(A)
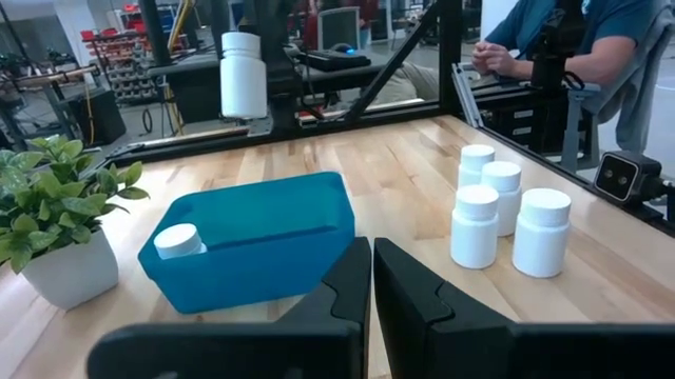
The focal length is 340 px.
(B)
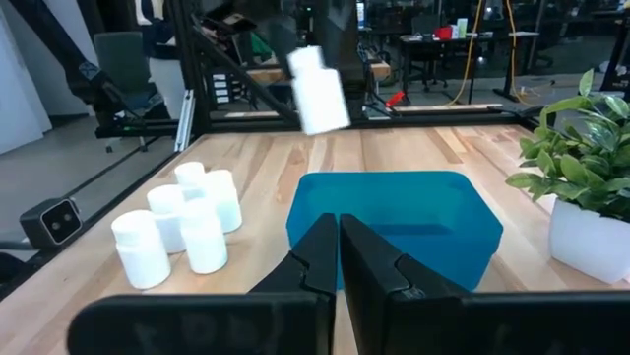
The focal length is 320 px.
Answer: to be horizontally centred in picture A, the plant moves right.
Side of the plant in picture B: right.
